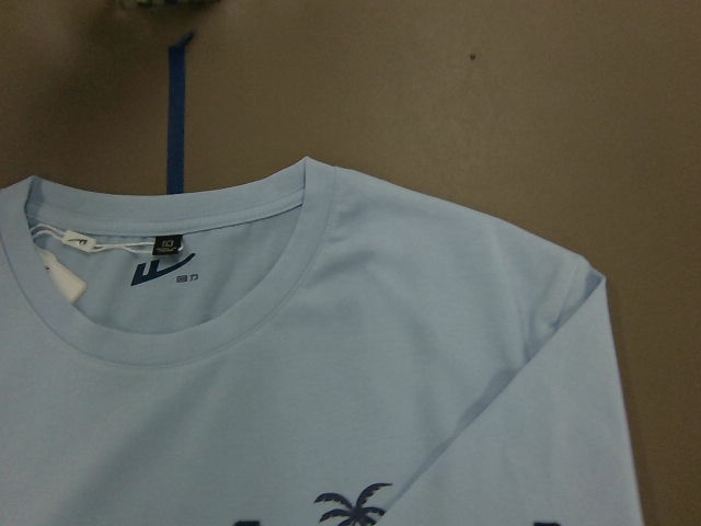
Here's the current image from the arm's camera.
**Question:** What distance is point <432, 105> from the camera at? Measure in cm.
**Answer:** Depth: 31.4 centimeters.

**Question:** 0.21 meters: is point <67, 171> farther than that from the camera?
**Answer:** Yes

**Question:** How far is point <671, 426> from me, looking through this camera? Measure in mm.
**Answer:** About 269 millimeters from the camera.

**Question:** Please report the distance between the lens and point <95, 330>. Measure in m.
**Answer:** It's roughly 0.280 meters from the lens.

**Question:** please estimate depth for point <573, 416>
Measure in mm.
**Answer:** Approximately 270 millimeters.

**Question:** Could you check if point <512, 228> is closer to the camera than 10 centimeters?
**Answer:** No

